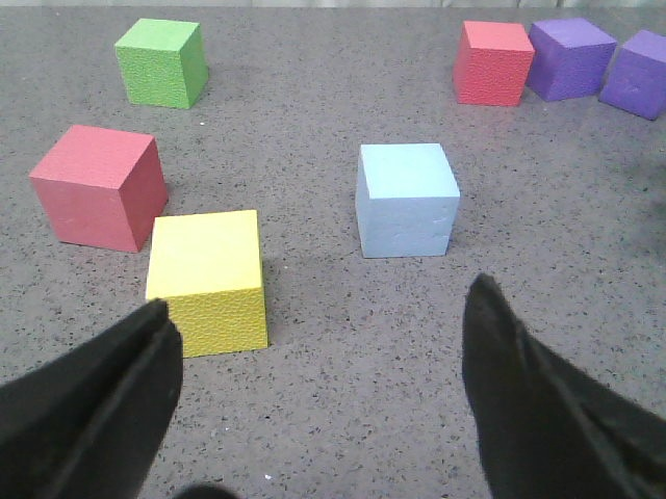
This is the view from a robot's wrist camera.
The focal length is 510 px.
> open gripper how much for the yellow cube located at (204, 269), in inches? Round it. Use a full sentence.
From the image, the width of the yellow cube located at (204, 269) is estimated at 2 in.
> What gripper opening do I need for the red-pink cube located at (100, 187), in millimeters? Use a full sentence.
The breadth of the red-pink cube located at (100, 187) is about 93 mm.
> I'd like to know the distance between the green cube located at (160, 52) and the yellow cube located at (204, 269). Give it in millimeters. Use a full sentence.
The distance of the green cube located at (160, 52) from the yellow cube located at (204, 269) is about 270 mm.
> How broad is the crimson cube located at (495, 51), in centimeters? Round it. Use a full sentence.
To fit around the crimson cube located at (495, 51), the fingers should spread 7 cm.
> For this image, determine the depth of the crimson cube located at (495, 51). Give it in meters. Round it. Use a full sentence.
The crimson cube located at (495, 51) is at a depth of 0.48 m.
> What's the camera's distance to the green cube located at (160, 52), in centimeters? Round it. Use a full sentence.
The estimated depth of the green cube located at (160, 52) from the camera is 46 cm.
